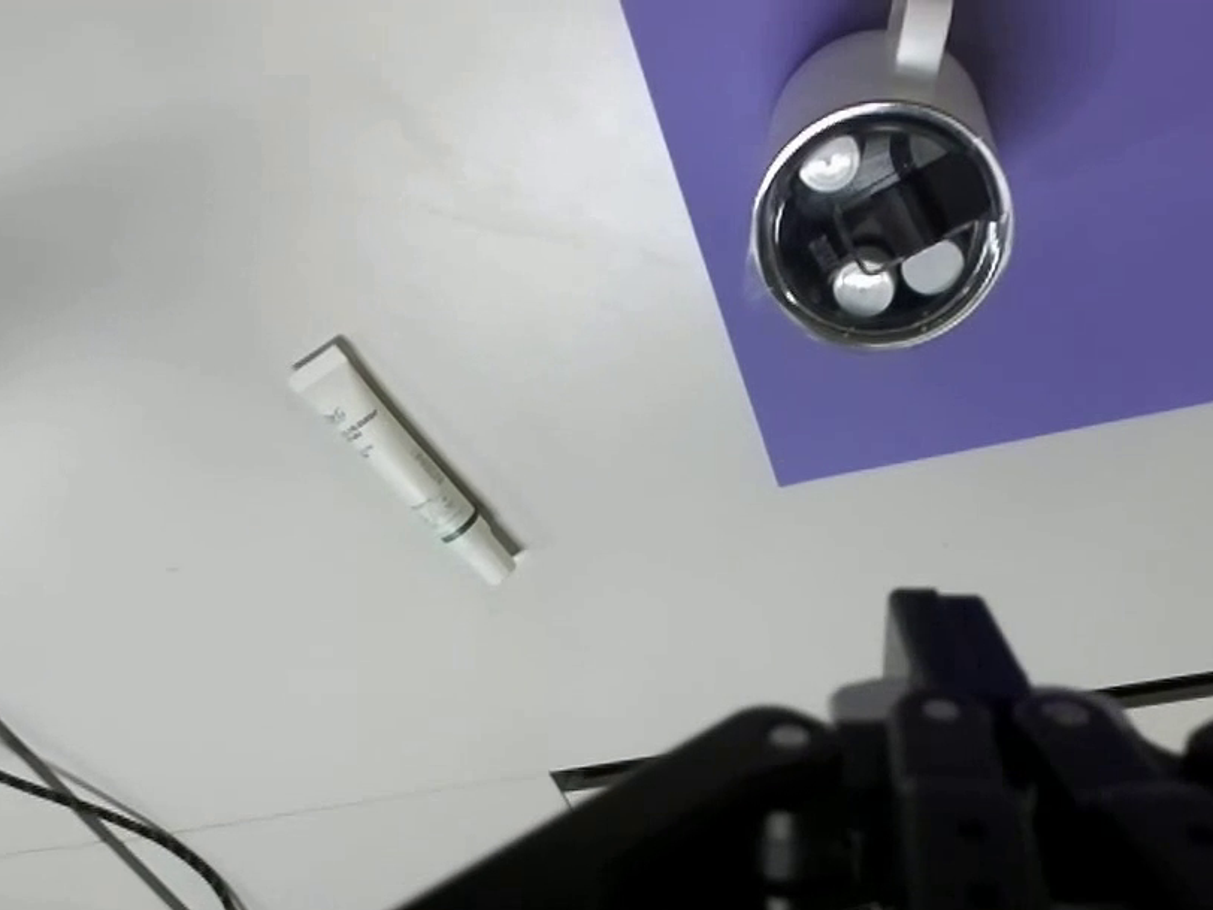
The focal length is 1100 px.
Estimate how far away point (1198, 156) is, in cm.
43.1
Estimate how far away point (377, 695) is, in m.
0.658
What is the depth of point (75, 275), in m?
0.501
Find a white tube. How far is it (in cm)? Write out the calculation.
Position in the image: (324, 378)
Opposite edges: (308, 357), (497, 583)
Size in pixels = sqrt((497 - 308)**2 + (583 - 357)**2) = 295 px
Physical size ~ 14.2 cm
Depth = focal length * physical size / size in pixels = 1100 * 14.2 / 295 = 52.9 cm
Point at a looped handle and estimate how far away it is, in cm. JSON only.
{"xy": [922, 47], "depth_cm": 33.8}
